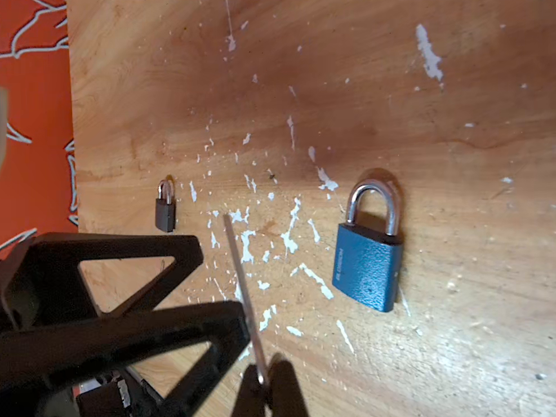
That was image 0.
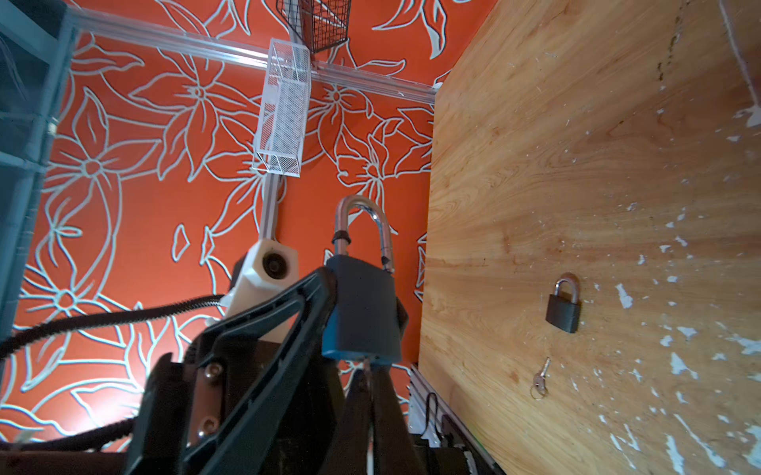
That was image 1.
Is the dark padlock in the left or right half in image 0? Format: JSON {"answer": "left"}
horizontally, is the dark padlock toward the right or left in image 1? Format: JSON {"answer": "right"}
